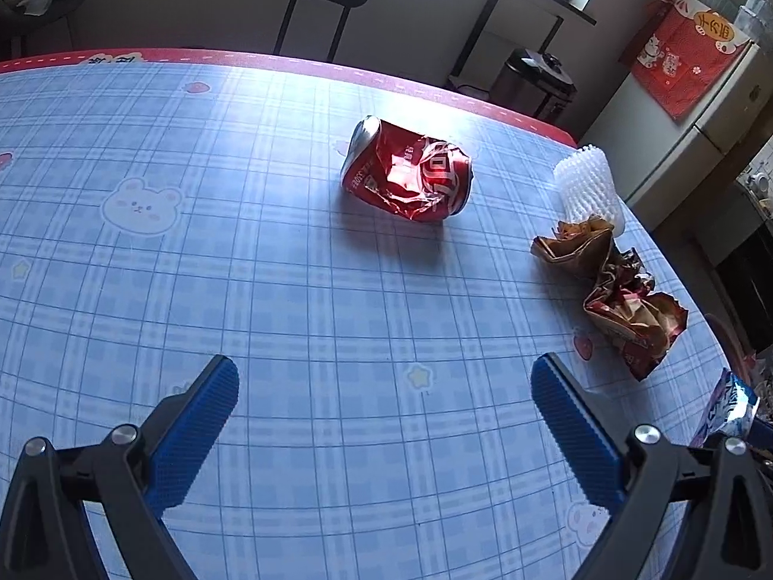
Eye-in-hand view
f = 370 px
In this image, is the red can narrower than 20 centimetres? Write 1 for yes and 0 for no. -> 1
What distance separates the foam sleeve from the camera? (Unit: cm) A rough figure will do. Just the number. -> 35
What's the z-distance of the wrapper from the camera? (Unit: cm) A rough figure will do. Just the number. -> 28
